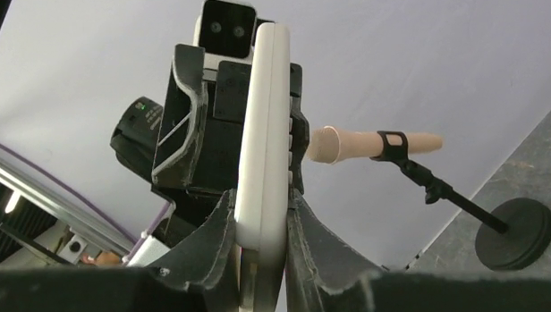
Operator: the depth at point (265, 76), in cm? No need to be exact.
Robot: About 16 cm.
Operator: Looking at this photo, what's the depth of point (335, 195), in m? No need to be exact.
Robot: About 0.79 m.
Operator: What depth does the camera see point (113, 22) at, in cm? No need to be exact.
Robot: About 73 cm.
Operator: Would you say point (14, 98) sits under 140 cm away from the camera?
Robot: Yes.
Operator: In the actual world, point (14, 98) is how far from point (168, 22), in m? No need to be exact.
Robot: About 0.38 m.
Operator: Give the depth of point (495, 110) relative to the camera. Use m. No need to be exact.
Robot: About 0.72 m.
